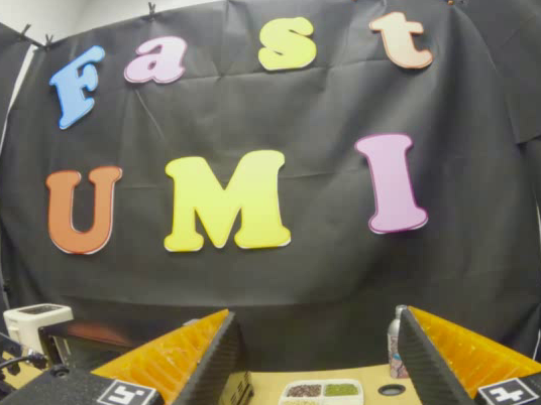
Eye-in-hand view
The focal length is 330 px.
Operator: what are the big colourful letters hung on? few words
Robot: a black cloth backdrop
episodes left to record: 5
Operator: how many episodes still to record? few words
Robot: 5 episodes
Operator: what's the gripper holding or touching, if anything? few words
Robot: nothing
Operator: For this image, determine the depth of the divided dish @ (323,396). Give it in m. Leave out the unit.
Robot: 0.521
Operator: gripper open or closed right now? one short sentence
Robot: The gripper is open.
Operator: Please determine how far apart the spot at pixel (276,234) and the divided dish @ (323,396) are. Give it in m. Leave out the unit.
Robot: 0.482
